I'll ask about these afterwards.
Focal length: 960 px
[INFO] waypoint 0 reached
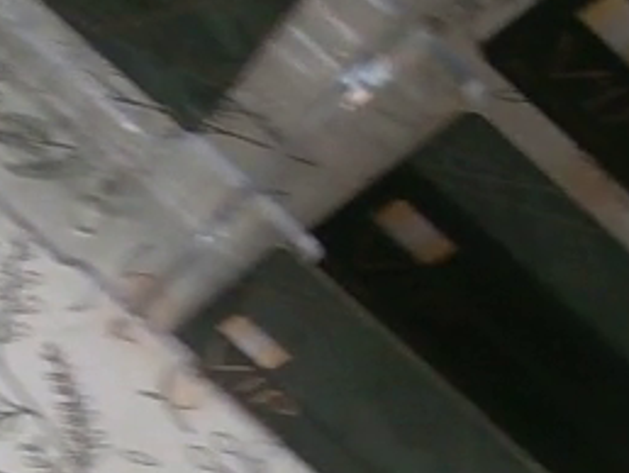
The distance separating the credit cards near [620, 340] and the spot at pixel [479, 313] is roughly 0.8 inches.
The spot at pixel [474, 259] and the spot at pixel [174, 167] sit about 2.7 inches from each other.
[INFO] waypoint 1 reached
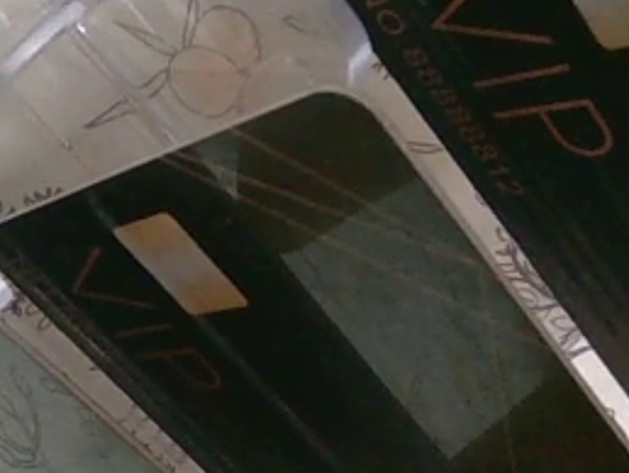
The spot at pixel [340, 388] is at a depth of 3.2 inches.
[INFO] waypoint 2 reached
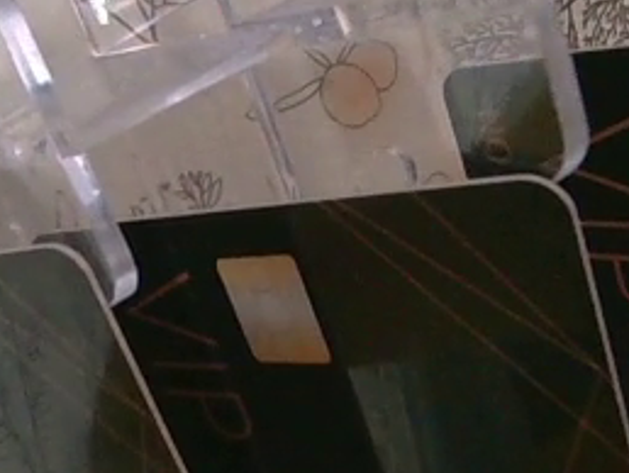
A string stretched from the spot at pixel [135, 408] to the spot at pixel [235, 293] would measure 0.5 inches.
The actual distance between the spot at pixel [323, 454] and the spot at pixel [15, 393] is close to 1.2 inches.
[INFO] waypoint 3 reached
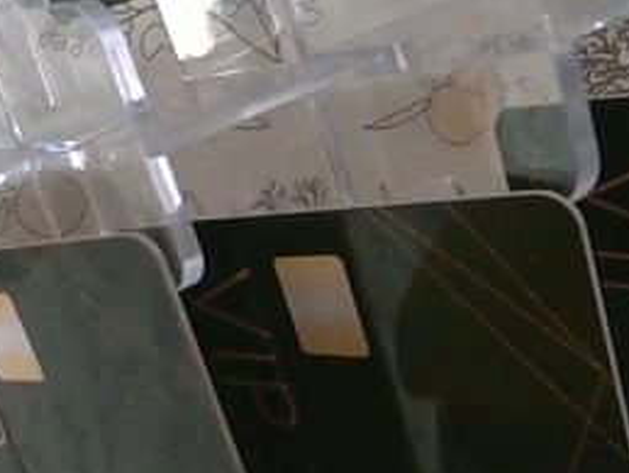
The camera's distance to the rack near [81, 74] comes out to 5.0 inches.
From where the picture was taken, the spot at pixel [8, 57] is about 4.8 inches away.
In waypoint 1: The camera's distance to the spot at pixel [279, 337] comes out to 3.1 inches.
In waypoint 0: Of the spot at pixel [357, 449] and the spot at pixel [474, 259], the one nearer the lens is the spot at pixel [474, 259].
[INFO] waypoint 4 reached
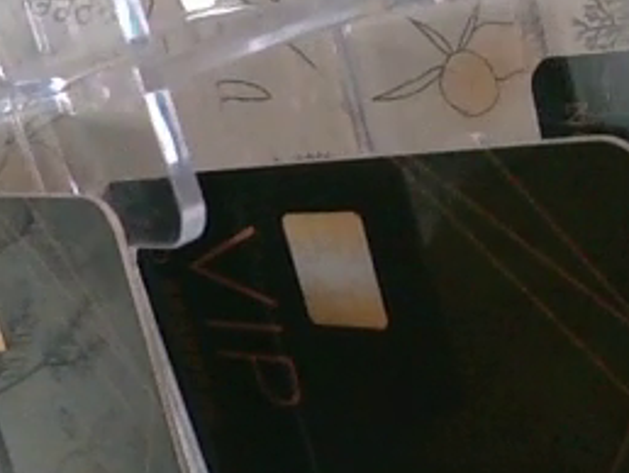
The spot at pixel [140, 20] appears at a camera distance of 4.7 inches.
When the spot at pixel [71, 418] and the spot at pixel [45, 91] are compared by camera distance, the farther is the spot at pixel [45, 91].
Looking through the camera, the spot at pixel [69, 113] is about 4.7 inches away.
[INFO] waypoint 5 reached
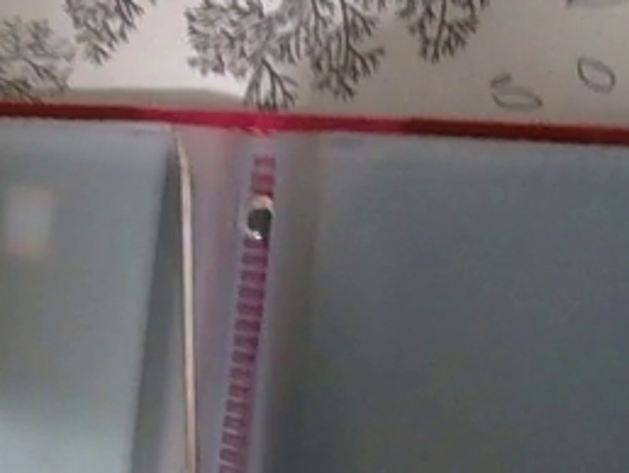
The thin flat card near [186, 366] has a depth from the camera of 5.7 inches.
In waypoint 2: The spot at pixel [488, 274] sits 3.0 inches from the camera.
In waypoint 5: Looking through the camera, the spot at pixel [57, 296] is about 6.1 inches away.
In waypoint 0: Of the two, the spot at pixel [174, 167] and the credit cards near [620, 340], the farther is the spot at pixel [174, 167].
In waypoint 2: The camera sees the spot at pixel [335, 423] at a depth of 3.4 inches.
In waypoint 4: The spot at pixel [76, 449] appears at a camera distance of 3.4 inches.
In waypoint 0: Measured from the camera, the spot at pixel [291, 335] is 6.1 inches away.
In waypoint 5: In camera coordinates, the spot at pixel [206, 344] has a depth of 5.8 inches.
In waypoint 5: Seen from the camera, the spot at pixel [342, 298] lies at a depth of 5.5 inches.
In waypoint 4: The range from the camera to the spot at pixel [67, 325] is 3.2 inches.
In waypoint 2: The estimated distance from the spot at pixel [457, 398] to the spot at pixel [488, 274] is 0.5 inches.
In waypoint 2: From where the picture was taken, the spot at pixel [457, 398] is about 3.2 inches away.
